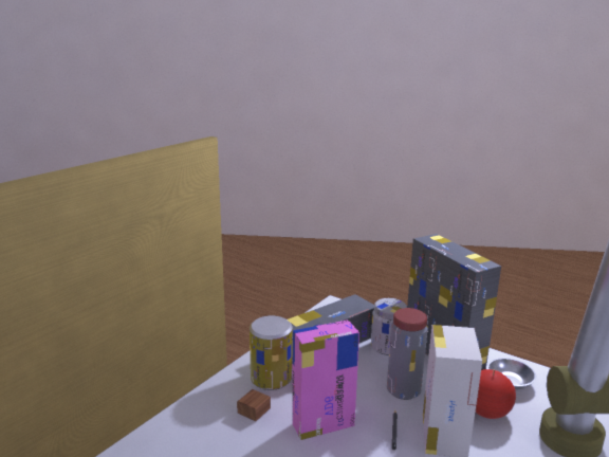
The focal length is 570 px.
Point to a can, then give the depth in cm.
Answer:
(271, 352), 96.2 cm

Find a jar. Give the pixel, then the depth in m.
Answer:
(407, 353), 0.931 m

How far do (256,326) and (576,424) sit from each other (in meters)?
0.525

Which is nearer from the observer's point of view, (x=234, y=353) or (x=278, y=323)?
(x=278, y=323)

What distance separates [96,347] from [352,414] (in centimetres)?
63.3

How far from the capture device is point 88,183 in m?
1.141

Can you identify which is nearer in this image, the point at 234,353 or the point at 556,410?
the point at 556,410

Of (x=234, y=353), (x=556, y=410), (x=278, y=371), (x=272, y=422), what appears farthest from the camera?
(x=234, y=353)

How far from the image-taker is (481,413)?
904 mm

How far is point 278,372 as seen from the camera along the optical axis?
0.979 meters

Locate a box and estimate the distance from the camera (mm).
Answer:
[454, 288], 995 mm

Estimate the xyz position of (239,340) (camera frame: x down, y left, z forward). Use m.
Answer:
(0.546, 0.318, 2.794)

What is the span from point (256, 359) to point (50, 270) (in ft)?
1.490

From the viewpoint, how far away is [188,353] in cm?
149.8

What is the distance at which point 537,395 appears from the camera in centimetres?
98.4

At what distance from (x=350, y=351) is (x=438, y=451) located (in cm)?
19.8

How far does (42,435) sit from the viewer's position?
1.183m

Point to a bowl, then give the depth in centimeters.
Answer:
(514, 371), 103.7 centimeters

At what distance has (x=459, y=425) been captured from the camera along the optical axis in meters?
0.824

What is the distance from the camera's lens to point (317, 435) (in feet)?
2.906

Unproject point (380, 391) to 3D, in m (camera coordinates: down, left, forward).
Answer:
(0.286, -0.132, 0.990)
